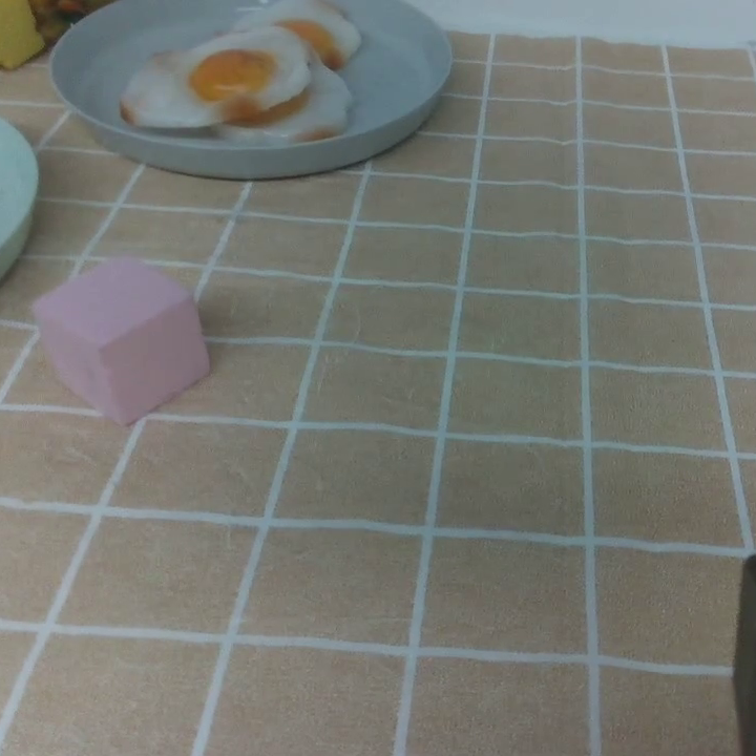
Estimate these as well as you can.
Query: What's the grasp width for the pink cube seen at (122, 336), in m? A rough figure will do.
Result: approximately 0.05 meters
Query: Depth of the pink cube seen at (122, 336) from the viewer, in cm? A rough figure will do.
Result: approximately 29 centimeters
